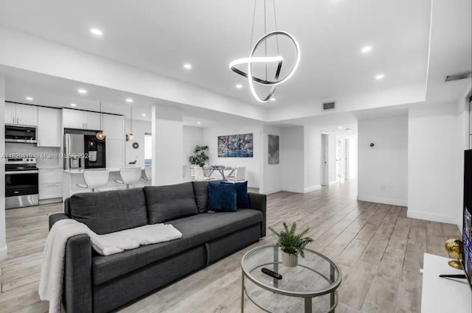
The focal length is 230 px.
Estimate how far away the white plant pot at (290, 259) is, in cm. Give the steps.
Edge pixels: (281, 259), (298, 259)
Real size across the view ~ 12.8 cm
Apparent size = 298 - 281 = 17 px
Distance from the camera = focal length * real size / apparent size = 230 * 12.8 / 17 = 173.2 cm
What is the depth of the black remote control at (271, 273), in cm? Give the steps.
Edge pixels: (261, 268), (282, 278)
Real size across the view ~ 17.6 cm
Apparent size = sqrt((282 - 261)**2 + (278 - 268)**2) = 23 px
Distance from the camera = focal length * real size / apparent size = 230 * 17.6 / 23 = 176.0 cm
